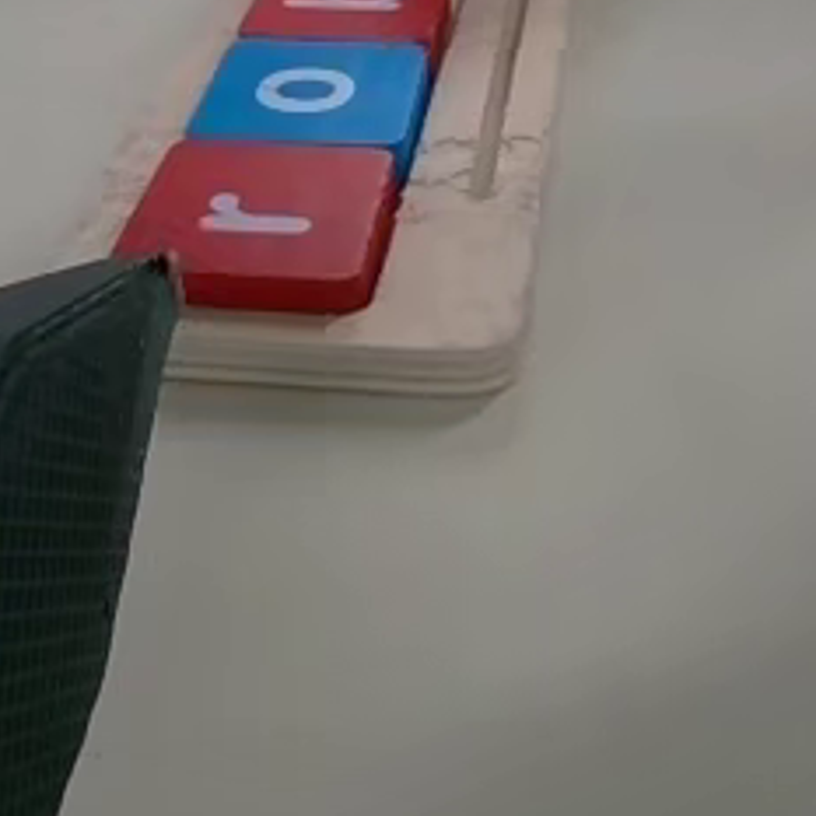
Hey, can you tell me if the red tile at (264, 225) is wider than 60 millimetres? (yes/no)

no

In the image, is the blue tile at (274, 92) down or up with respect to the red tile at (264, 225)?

up

